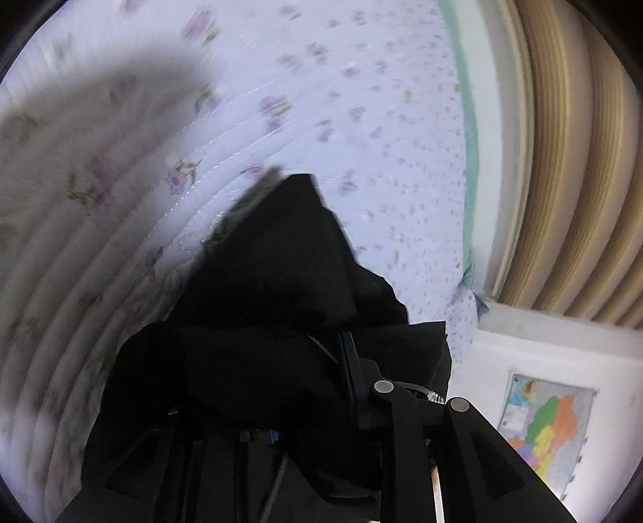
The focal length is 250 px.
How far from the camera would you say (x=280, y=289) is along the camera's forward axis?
132mm

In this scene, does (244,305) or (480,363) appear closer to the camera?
(244,305)

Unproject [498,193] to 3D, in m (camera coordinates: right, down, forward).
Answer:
(0.596, -0.269, 0.627)

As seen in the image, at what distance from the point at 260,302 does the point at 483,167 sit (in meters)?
0.800

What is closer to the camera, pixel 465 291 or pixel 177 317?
pixel 177 317

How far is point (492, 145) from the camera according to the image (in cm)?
51.7

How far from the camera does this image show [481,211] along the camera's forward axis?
0.723 meters

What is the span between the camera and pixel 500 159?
0.532 metres

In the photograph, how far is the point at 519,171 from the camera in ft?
1.684

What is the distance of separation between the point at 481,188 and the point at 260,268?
82.9 centimetres

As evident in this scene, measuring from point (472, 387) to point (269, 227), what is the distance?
1.297 metres

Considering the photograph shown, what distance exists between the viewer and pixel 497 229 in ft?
2.403

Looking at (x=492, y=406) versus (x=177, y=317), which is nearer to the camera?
(x=177, y=317)

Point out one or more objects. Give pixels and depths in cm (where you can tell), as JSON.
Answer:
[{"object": "black fabric garment", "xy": [281, 258], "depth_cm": 13.4}, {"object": "floral quilted bed", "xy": [281, 81]}]

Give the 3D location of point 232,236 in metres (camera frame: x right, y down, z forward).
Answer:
(-0.046, -0.021, 0.128)

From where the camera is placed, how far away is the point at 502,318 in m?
0.922

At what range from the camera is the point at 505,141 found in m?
0.478
